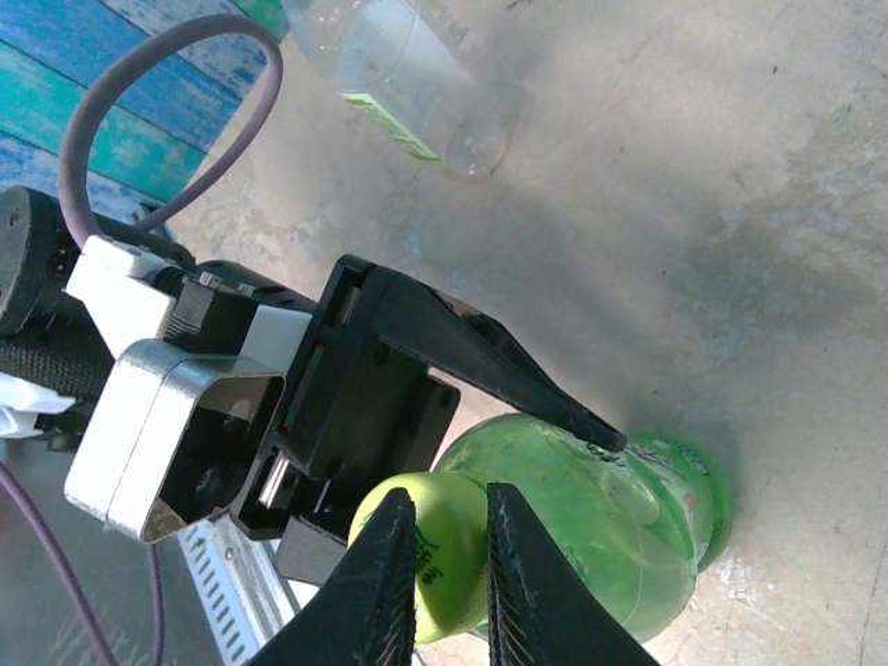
Operator: camera image wise should i go up or down to be aiming at the green bottle
Robot: The gripper should go down.
Operator: how far do I still have to push forward to be even with the green bottle
Roughly is fine.
Robot: 4 cm.
Operator: What's the lateral misalignment of the green bottle relative to the jaws? Roughly is fine.
Robot: Close to 5 cm right.
